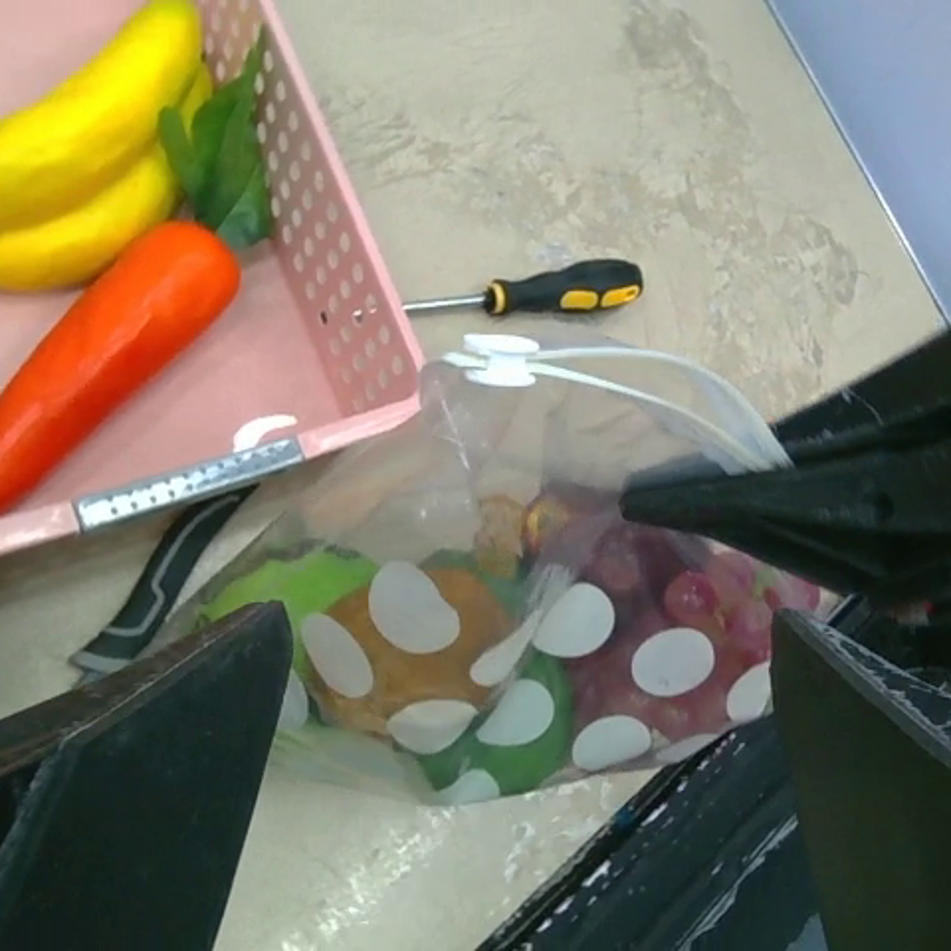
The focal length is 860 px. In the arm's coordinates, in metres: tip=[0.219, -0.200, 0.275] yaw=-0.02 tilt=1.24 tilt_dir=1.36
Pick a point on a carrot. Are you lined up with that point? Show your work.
Carrot: pixel (153, 302)
Spot straight below the gripper: (242, 719)
Error right in the picture ≈ -0.065 m
Error up in the picture ≈ 0.161 m
Picture right, in the arm's axes = (cos(yaw), sin(yaw)) = (cos(-0.02), sin(-0.02)) = (1.000, -0.020)
Picture up, in the arm's axes = (-sin(yaw), cos(yaw)) = (0.020, 1.000)
Move = error right × picture right + error up × picture up = -0.065 × (1.000, -0.020) + 0.161 × (0.020, 1.000) = (-0.062, 0.162) m
Goal = tip + move = (0.219, -0.200) + (-0.062, 0.162) = (0.157, -0.038) m
Length of the move = √((-0.062)² + 0.162²) = 0.173 m
Lined up (within 0.02 m)? 0.173 ≥ 0.02, so no
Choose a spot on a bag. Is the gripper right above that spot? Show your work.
Bag: pixel (531, 634)
Spot straight below the gripper: (242, 719)
Error right in the picture ≈ 0.060 m
Error up in the picture ≈ 0.020 m
Picture right, in the arm's axes = (cos(yaw), sin(yaw)) = (cos(-0.02), sin(-0.02)) = (1.000, -0.020)
Picture up, in the arm's axes = (-sin(yaw), cos(yaw)) = (0.020, 1.000)
Move = error right × picture right + error up × picture up = 0.060 × (1.000, -0.020) + 0.020 × (0.020, 1.000) = (0.060, 0.019) m
Goal = tip + move = (0.219, -0.200) + (0.060, 0.019) = (0.279, -0.181) m
Length of the move = √(0.060² + 0.019²) = 0.063 m
Lined up (within 0.02 m)? 0.063 ≥ 0.02, so no
